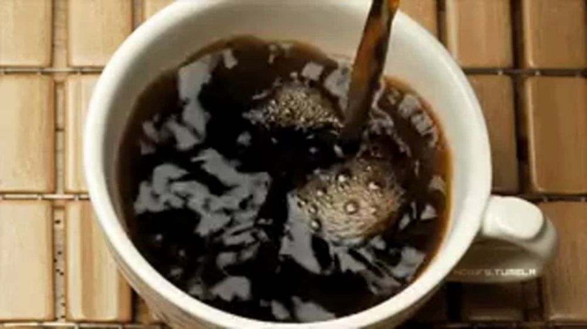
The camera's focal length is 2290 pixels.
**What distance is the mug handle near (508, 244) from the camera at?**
53.3 centimeters.

